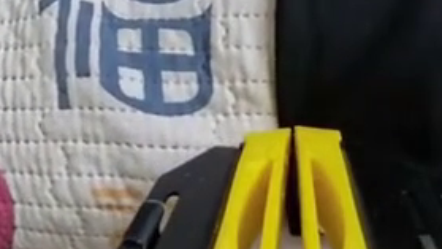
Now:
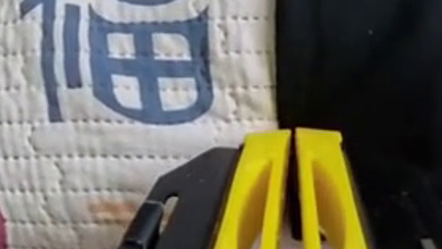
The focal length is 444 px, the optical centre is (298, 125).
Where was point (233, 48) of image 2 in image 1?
[234, 43]
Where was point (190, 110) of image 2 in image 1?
[191, 102]
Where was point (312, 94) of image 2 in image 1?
[311, 87]
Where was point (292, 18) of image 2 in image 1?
[291, 14]
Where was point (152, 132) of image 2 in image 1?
[153, 122]
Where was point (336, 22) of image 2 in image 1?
[334, 17]
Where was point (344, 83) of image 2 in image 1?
[343, 76]
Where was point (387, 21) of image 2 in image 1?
[384, 15]
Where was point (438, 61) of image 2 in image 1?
[435, 53]
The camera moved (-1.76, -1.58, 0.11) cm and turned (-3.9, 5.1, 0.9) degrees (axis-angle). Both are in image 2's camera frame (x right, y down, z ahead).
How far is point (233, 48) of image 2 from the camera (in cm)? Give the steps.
Match in image 1: (234, 43)
Lens distortion: small
Corrected for the turn = (234, 43) rotated by (3.9, -5.1, -0.9) degrees = (190, 11)
Shift in x = 190 - 233 = -43 px
Pixels from centre = 190 - 298 = -108 px
Depth = (focal length × move right - pixels from centre × move ahead) / shift = (444 × (-1.76) - (-108) × 0.11) / (-43) = (-781.44 - (-11.88)) / (-43) = -769.56 / (-43) = 17.9 cm
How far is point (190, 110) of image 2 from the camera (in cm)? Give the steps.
Match in image 1: (191, 102)
Lens distortion: small
Corrected for the turn = (191, 102) rotated by (3.9, -5.1, -0.9) degrees = (147, 73)
Shift in x = 147 - 190 = -43 px
Pixels from centre = 147 - 298 = -151 px
Depth = (focal length × move right - pixels from centre × move ahead) / shift = (444 × (-1.76) - (-151) × 0.11) / (-43) = (-781.44 - (-16.61)) / (-43) = -764.83 / (-43) = 17.8 cm
